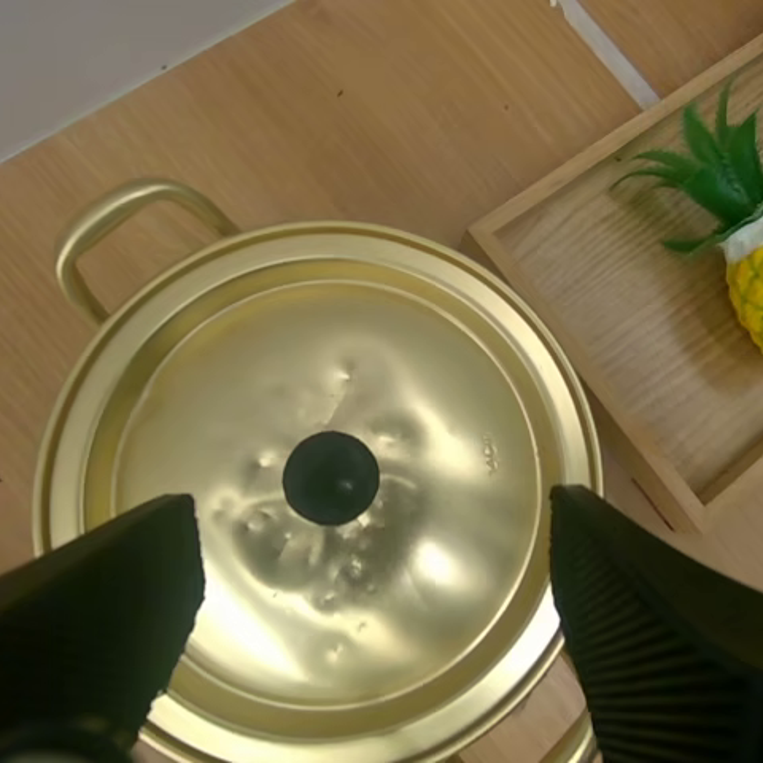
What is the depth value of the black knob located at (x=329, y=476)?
Relative to the camera, the black knob located at (x=329, y=476) sits at a depth of 17.9 cm.
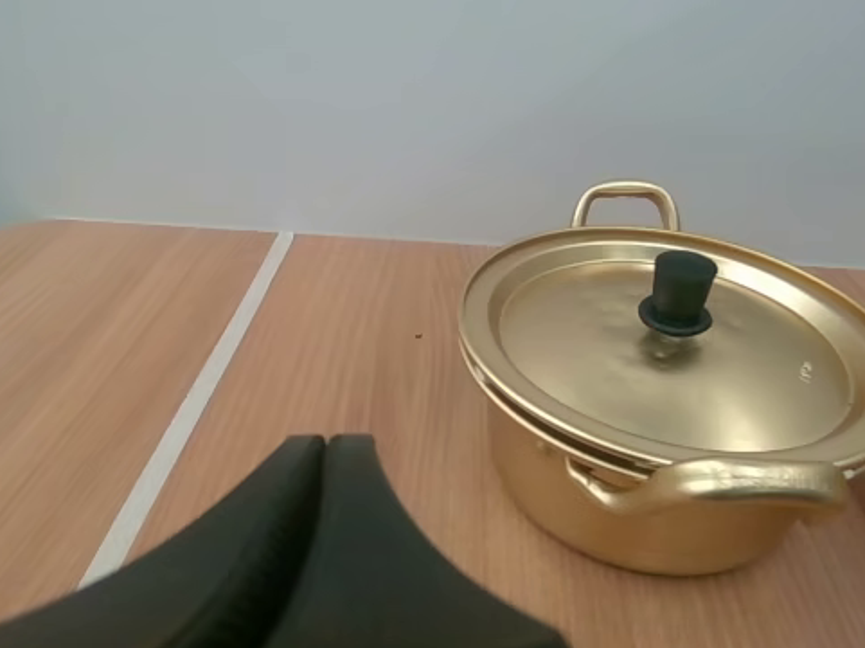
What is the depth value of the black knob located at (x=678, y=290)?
Relative to the camera, the black knob located at (x=678, y=290) sits at a depth of 26.5 cm.
